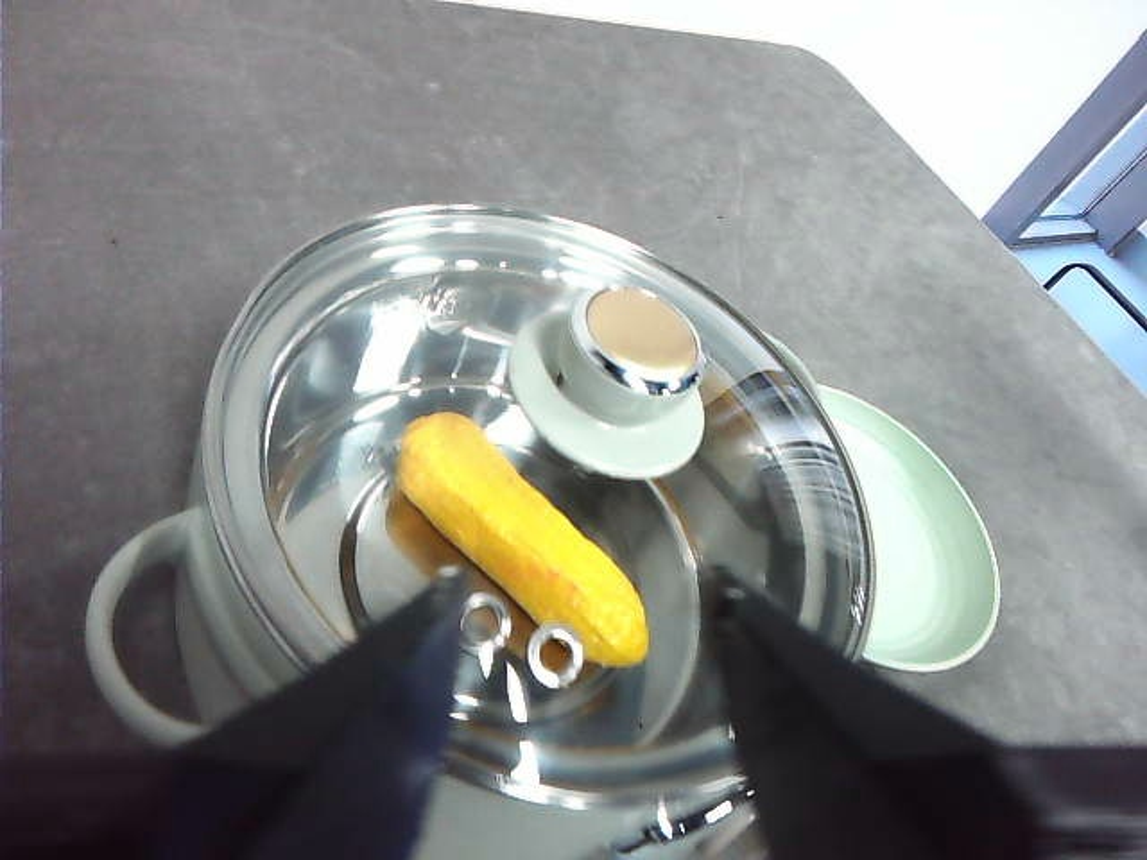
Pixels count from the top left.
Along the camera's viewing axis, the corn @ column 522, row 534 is 32.6 centimeters out.
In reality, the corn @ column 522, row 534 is 3.9 centimeters wide.
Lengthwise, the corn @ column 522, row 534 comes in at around 13.4 centimeters.
